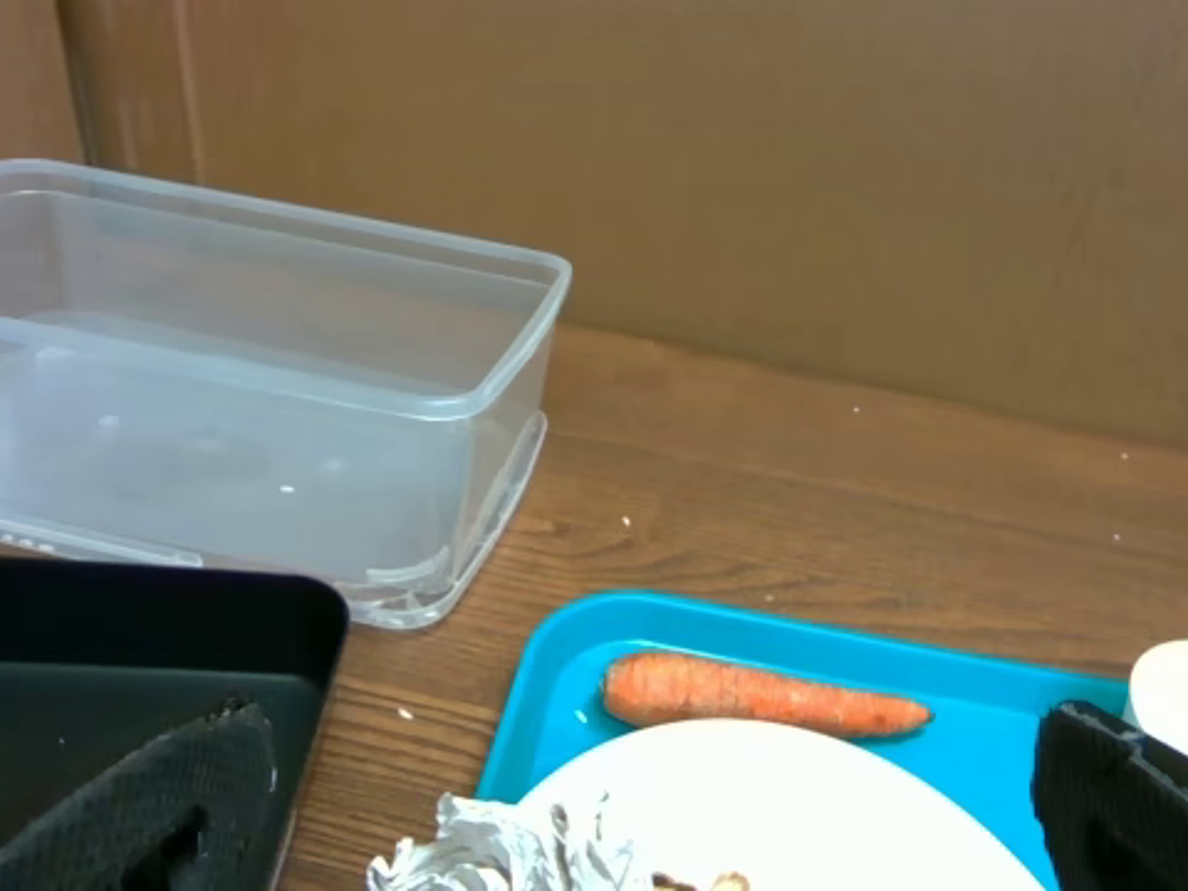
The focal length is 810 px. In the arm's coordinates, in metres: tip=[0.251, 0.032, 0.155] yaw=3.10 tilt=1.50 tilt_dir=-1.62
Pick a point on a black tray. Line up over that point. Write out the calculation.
Black tray: at (40, 659)
Going straight down, the gripper lands: below the image
Error right in the image ≈ -0.191 m
Error up in the image ≈ 0.137 m
Image right, in the arm's axes = (cos(yaw), sin(yaw)) = (cos(3.10), sin(3.10)) = (-0.999, 0.042)
Image up, in the arm's axes = (-sin(yaw), cos(yaw)) = (-0.042, -0.999)
Move = error right · image right + error up · image up = -0.191 · (-0.999, 0.042) + 0.137 · (-0.042, -0.999) = (0.185, -0.145) m
Target = tip + move = (0.251, 0.032) + (0.185, -0.145) = (0.436, -0.113) m
Distance to move = √(0.185² + (-0.145)²) = 0.235 m
Lined up before the move (within 0.02 m)? 0.235 ≥ 0.02, so no
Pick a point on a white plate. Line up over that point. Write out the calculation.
White plate: at (761, 800)
Going straight down, the gripper lands: below the image
Error right in the image ≈ 0.063 m
Error up in the image ≈ 0.109 m
Image right, in the arm's axes = (cos(yaw), sin(yaw)) = (cos(3.10), sin(3.10)) = (-0.999, 0.042)
Image up, in the arm's axes = (-sin(yaw), cos(yaw)) = (-0.042, -0.999)
Move = error right · image right + error up · image up = 0.063 · (-0.999, 0.042) + 0.109 · (-0.042, -0.999) = (-0.068, -0.106) m
Target = tip + move = (0.251, 0.032) + (-0.068, -0.106) = (0.183, -0.074) m
Distance to move = √((-0.068)² + (-0.106)²) = 0.126 m
Lined up before the move (within 0.02 m)? 0.126 ≥ 0.02, so no
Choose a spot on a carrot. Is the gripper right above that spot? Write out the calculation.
Carrot: at (667, 689)
Going straight down, the gripper lands: below the image
Error right in the image ≈ 0.027 m
Error up in the image ≈ 0.138 m
Image right, in the arm's axes = (cos(yaw), sin(yaw)) = (cos(3.10), sin(3.10)) = (-0.999, 0.042)
Image up, in the arm's axes = (-sin(yaw), cos(yaw)) = (-0.042, -0.999)
Move = error right · image right + error up · image up = 0.027 · (-0.999, 0.042) + 0.138 · (-0.042, -0.999) = (-0.033, -0.137) m
Target = tip + move = (0.251, 0.032) + (-0.033, -0.137) = (0.218, -0.105) m
Distance to move = √((-0.033)² + (-0.137)²) = 0.141 m
Lined up (within 0.02 m)? 0.141 ≥ 0.02, so no
